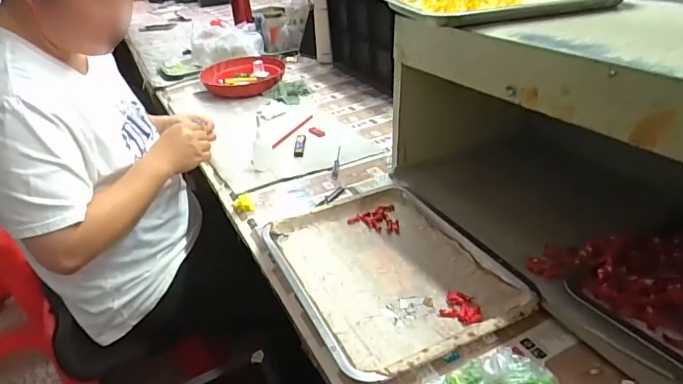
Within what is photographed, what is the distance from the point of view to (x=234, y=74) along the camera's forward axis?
1245 millimetres

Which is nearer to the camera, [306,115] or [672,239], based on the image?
[672,239]

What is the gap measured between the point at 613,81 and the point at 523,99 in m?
0.101

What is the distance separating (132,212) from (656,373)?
2.254 ft

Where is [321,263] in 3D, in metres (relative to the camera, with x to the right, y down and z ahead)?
(-0.029, 0.101, 0.620)

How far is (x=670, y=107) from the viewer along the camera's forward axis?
0.400 m

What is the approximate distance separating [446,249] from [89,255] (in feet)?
1.717

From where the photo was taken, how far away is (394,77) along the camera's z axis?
0.729 m

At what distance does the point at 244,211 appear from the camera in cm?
72.9

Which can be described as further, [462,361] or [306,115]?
[306,115]

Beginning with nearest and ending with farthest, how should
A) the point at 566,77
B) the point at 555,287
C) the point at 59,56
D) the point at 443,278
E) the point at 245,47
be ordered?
1. the point at 566,77
2. the point at 555,287
3. the point at 443,278
4. the point at 59,56
5. the point at 245,47

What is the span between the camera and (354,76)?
126.9cm

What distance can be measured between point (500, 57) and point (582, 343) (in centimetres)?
33.6

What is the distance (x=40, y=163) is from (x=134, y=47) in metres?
1.309

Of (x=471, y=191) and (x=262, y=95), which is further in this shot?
(x=262, y=95)

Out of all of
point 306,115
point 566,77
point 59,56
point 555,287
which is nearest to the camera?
point 566,77

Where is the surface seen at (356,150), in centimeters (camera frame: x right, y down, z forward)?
(2.8, -8.4, 90.4)

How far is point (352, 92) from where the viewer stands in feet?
3.881

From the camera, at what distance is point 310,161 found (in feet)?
2.854

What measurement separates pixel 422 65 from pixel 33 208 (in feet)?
1.954

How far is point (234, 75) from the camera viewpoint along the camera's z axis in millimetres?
1241

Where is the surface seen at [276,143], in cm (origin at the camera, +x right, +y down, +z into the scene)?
(-13.8, -10.2, 91.9)

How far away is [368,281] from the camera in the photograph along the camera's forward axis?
0.590 metres
